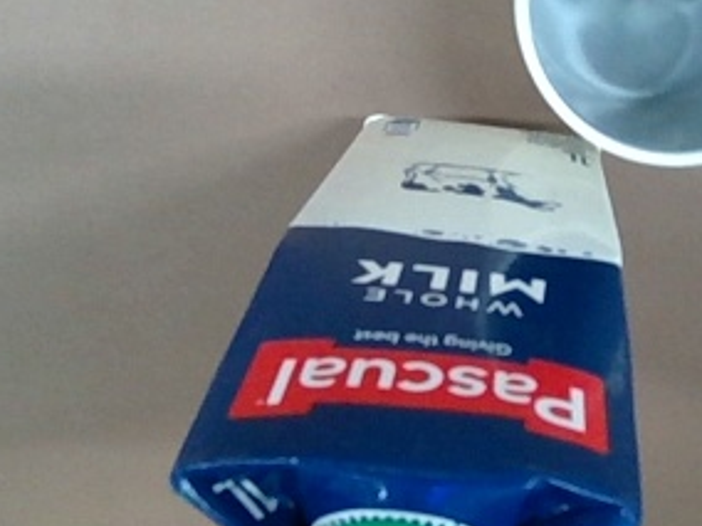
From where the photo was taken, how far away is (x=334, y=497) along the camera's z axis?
13.2 cm

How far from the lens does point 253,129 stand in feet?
1.143

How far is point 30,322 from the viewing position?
38.4 centimetres

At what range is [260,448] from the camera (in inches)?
5.25

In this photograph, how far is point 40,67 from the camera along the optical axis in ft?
1.159

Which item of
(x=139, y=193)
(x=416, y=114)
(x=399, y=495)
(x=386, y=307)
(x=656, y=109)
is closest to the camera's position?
(x=399, y=495)

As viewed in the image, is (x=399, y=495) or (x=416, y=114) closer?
(x=399, y=495)

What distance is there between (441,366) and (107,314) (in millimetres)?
253

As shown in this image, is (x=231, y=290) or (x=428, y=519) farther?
(x=231, y=290)

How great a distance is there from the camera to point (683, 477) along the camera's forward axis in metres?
0.364

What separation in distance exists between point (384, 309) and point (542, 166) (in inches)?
3.62

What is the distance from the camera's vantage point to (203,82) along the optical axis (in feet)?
1.136

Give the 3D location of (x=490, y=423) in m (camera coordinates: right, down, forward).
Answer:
(0.020, 0.023, 0.137)

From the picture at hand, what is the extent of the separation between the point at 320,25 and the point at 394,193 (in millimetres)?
137

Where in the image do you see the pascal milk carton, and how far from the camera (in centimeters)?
(428, 371), 14.9 centimeters

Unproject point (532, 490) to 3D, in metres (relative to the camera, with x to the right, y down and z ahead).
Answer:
(0.024, 0.030, 0.127)

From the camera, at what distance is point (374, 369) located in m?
0.149

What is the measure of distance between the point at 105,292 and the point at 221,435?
25.1 cm
